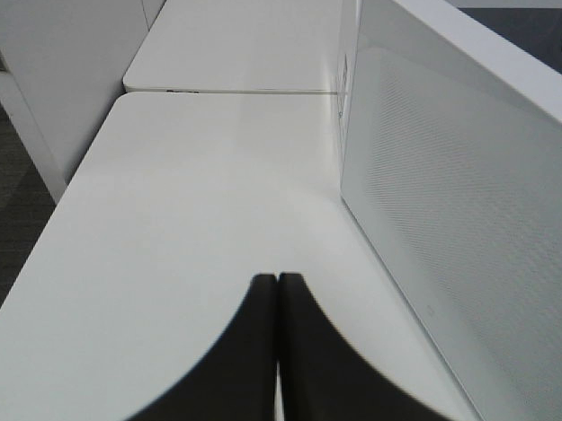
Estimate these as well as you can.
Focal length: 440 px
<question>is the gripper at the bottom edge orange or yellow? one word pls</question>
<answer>Black</answer>
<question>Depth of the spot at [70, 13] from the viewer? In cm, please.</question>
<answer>about 55.4 centimetres</answer>
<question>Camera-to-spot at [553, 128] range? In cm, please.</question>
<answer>about 20.5 centimetres</answer>
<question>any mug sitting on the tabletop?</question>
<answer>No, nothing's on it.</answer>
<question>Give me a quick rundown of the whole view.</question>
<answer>A bare white tabletop fills most of the view, with another white surface past a thin seam at the top. A speckled grey panel with a white edge stands along the right side, and dark floor shows at the far left. A dark pointed gripper pokes in from the bottom centre.</answer>
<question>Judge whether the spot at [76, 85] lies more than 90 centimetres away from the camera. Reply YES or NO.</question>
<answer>NO</answer>
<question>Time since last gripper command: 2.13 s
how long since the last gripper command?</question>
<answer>2.13 s</answer>
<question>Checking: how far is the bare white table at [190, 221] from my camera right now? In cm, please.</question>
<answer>about 48.7 centimetres</answer>
